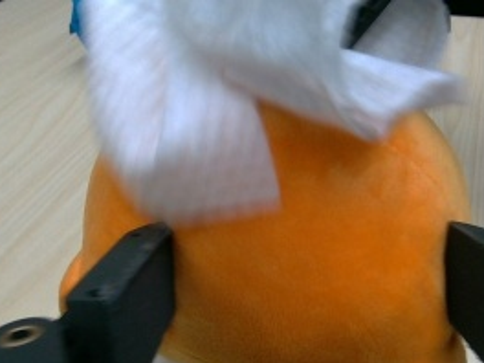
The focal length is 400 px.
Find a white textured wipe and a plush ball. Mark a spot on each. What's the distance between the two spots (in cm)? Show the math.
White textured wipe: at (222, 72), depth ≈ 8.0 cm
Plush ball: at (308, 319), depth ≈ 8.3 cm
Difference across the image ≈ 5.3 cm
Depth difference = 8.3 − 8.0 = 0.3 cm
Distance = √(difference across the image² + depth difference²) = √(5.3² + 0.3²) = 5.3 cm
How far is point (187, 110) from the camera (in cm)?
7.8
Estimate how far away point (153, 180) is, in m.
0.083
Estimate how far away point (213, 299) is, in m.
0.088
